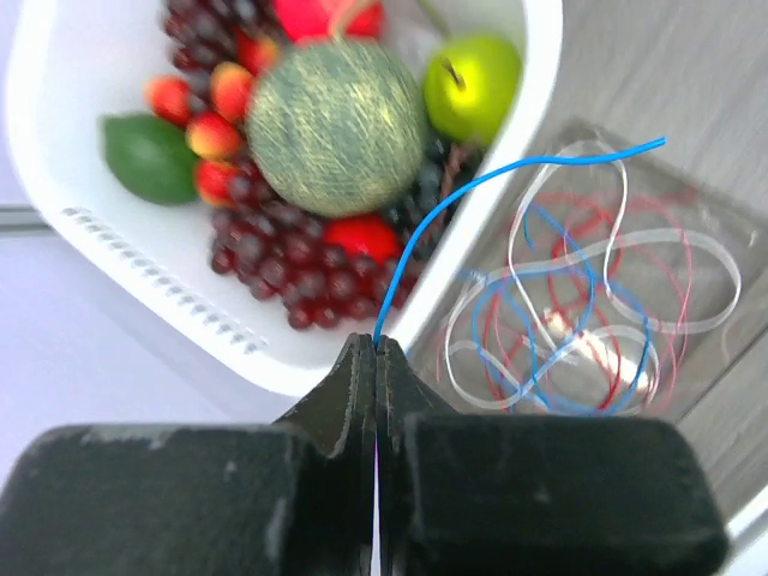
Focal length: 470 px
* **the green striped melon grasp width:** 11.5 cm
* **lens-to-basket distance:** 35.3 cm
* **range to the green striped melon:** 27.3 cm
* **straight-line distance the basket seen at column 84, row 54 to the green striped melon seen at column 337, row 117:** 22.9 cm
